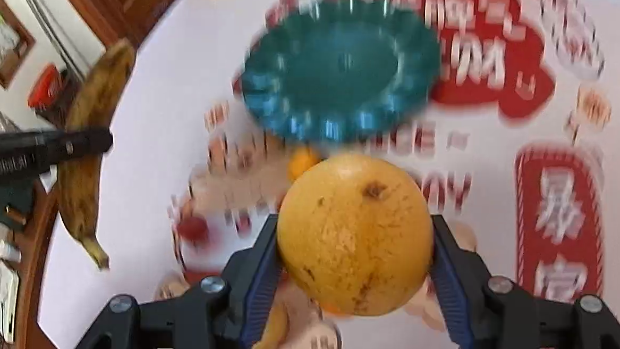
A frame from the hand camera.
**Between the green scalloped plate at pixel 349,67 and the yellow melon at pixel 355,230, which one is actually bigger?**
the green scalloped plate

**Within the camera frame, is the green scalloped plate at pixel 349,67 situated up or down from the yellow melon?**
up

**With the camera as the reference point, is the yellow melon closer or farther than the green scalloped plate at pixel 349,67?**
closer

